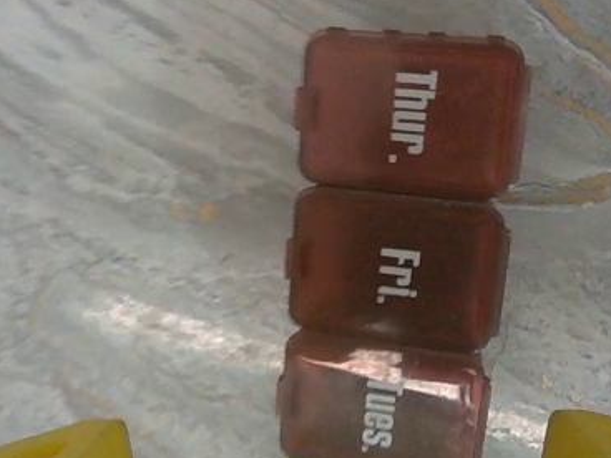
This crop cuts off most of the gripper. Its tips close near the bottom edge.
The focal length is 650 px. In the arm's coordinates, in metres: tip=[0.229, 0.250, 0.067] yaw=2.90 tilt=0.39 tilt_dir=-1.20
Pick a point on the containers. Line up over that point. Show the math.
Containers: pixel (404, 254)
Where the gripper would land: (374, 367)
Offset right in the image ≈ 0.006 m
Offset up in the image ≈ 0.022 m
Image right, in the arm's axes = (cos(yaw), sin(yaw)) = (cos(2.90), sin(2.90)) = (-0.971, 0.239)
Image up, in the arm's axes = (-sin(yaw), cos(yaw)) = (-0.239, -0.971)
Move = offset right × image right + offset up × image up = 0.006 × (-0.971, 0.239) + 0.022 × (-0.239, -0.971) = (-0.011, -0.020) m
Goal = tip + move = (0.229, 0.250) + (-0.011, -0.020) = (0.218, 0.230) m
Distance to move = √((-0.011)² + (-0.020)²) = 0.023 m
Lined up before moving (within 0.02 m)? 0.023 ≥ 0.02, so no
